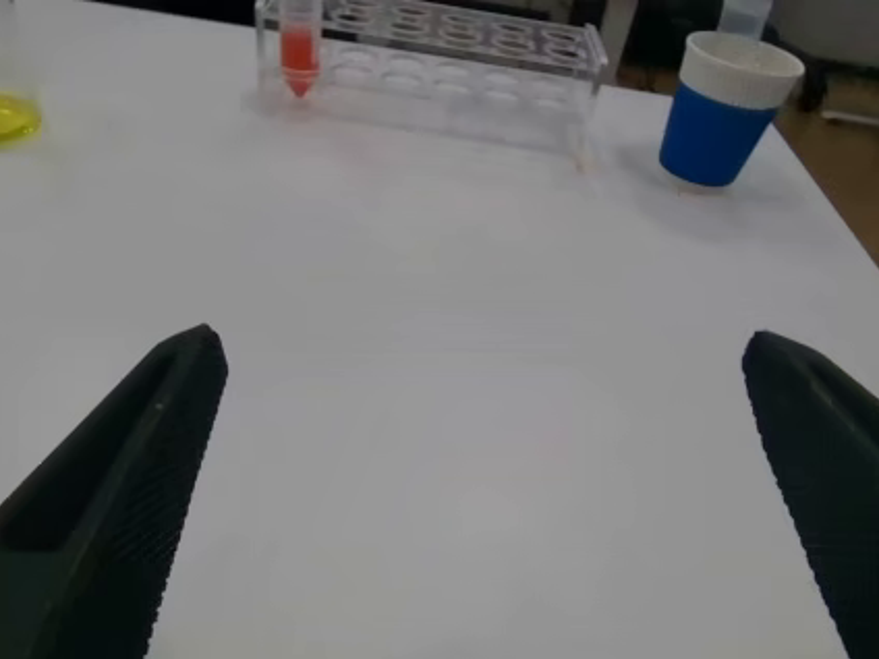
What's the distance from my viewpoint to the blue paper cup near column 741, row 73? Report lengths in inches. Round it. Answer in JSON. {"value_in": 17}
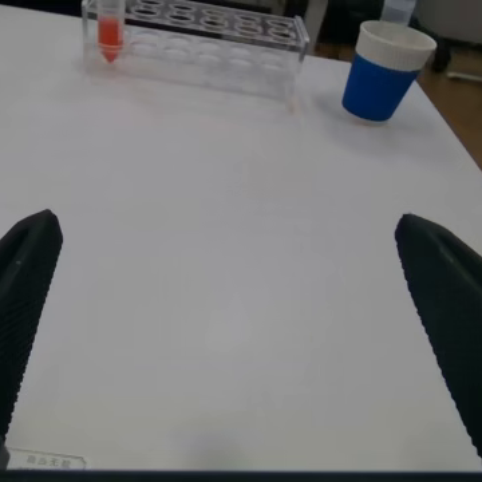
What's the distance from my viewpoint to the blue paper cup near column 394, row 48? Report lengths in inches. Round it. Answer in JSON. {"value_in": 17}
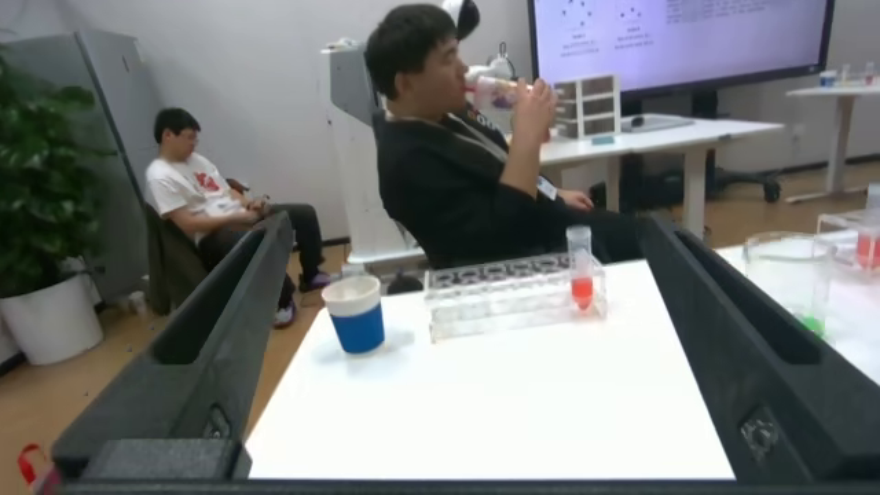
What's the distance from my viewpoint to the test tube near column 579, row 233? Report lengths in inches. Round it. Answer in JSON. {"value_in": 22}
